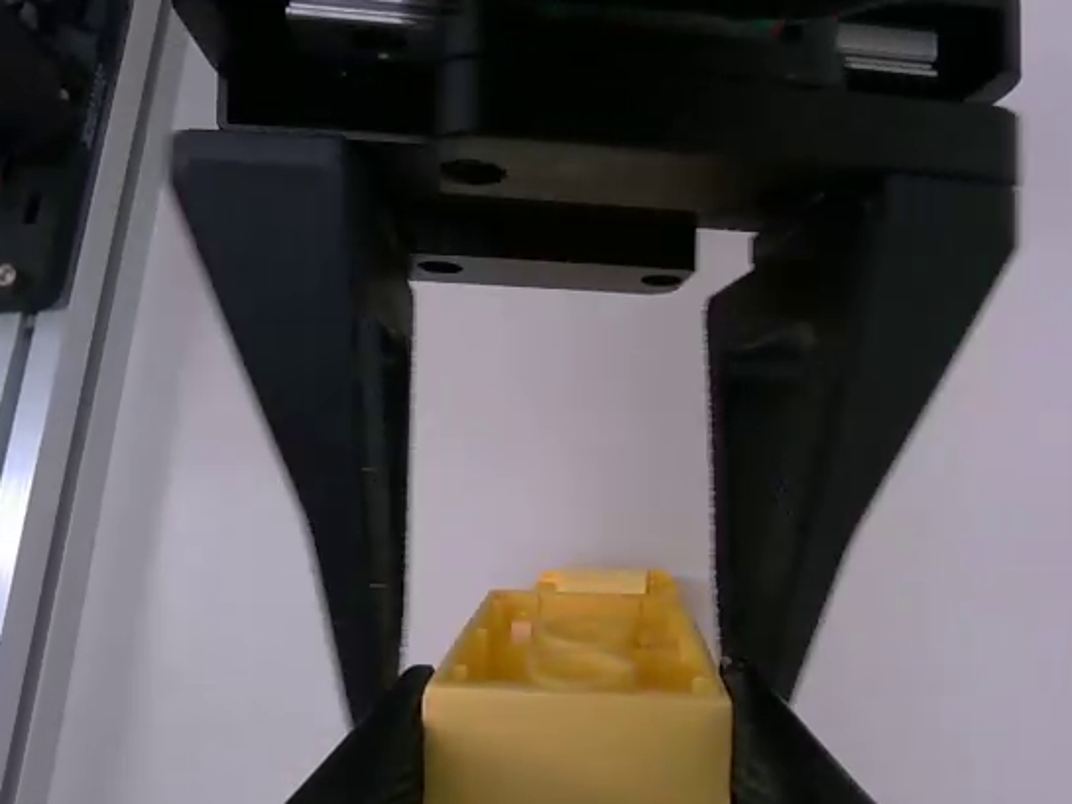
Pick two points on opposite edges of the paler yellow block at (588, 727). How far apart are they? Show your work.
Actual size ≈ 3.1 cm
Opposite edges: (425, 727), (730, 727)
Size in the image = 730 - 425 = 305 px
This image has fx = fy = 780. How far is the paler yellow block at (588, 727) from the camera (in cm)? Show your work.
Depth = focal length * actual size / size in the image = 780 * 3.1 / 305 = 7.9 cm
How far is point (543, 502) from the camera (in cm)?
32.0
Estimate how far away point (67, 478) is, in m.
0.337
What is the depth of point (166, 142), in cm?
39.7
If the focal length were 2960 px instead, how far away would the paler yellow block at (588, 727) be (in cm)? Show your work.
Depth = focal length * actual size / size in the image = 2960 * 3.1 / 305 = 30.1 cm
